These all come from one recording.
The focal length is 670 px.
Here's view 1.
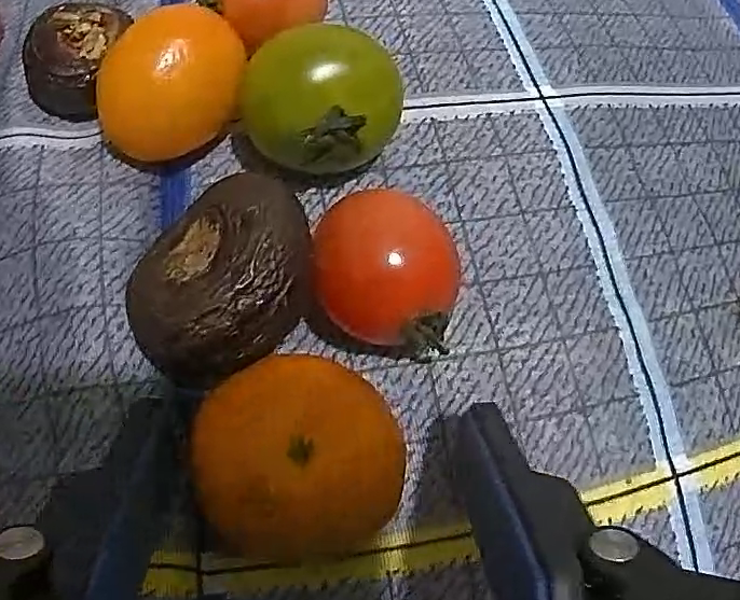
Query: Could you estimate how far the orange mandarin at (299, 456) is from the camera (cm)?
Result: 10.3 centimetres.
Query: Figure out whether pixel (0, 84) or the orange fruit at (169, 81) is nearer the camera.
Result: The orange fruit at (169, 81).
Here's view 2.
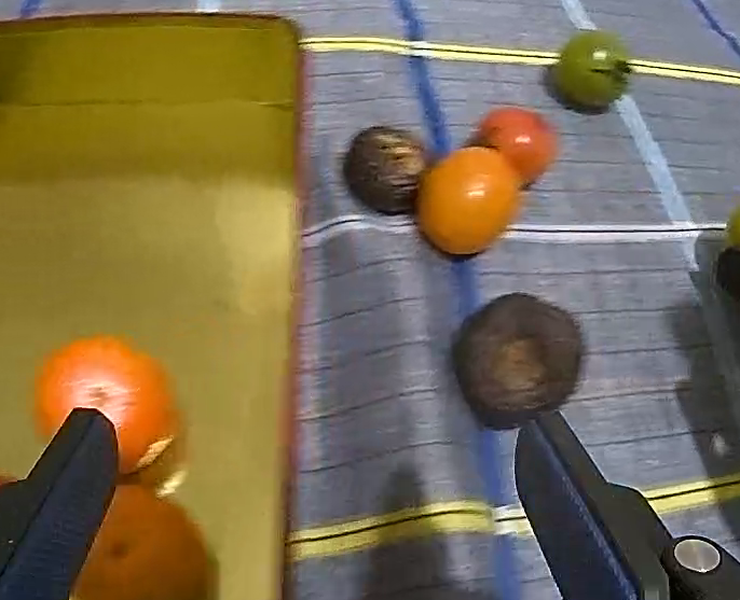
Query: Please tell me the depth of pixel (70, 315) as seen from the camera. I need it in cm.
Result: 21.3 centimetres.
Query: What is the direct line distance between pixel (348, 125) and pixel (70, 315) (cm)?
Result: 13.8 centimetres.
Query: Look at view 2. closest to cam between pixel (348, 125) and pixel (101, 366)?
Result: Pixel (101, 366).
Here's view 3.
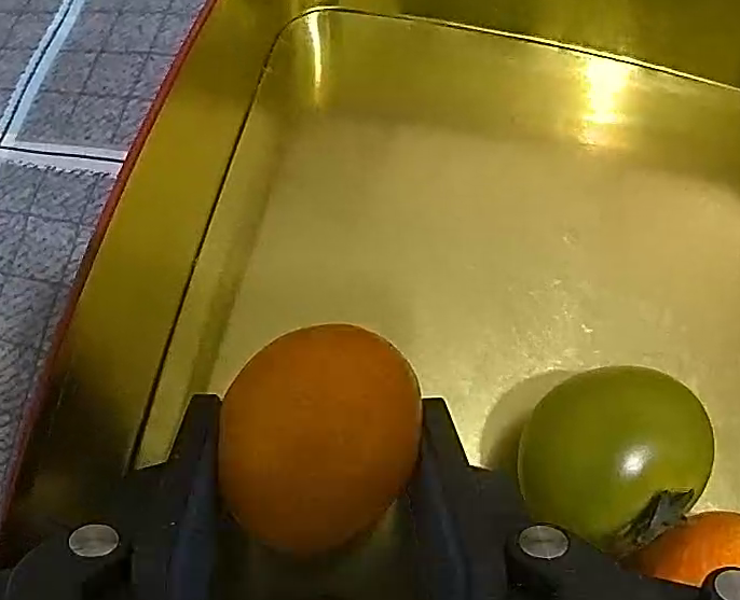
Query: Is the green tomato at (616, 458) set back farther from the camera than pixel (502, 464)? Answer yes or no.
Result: No.
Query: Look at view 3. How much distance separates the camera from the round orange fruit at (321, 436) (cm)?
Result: 10.2 centimetres.
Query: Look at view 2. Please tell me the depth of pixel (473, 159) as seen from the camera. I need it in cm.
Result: 22.7 centimetres.
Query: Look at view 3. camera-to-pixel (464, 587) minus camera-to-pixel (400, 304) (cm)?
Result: -7.2 centimetres.
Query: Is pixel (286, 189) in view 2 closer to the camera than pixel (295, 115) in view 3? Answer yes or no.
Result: No.
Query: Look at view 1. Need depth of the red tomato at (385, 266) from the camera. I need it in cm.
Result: 12.3 centimetres.
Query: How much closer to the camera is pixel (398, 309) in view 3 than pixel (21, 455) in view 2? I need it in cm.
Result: 3.7 centimetres.
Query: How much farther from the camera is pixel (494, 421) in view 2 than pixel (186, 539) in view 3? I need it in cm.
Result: 12.3 centimetres.
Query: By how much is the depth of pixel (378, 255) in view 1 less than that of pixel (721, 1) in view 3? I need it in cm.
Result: 2.3 centimetres.
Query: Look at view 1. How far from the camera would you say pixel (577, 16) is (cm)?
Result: 20.1 centimetres.
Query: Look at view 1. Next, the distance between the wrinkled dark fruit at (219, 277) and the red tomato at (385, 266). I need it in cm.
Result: 3.1 centimetres.
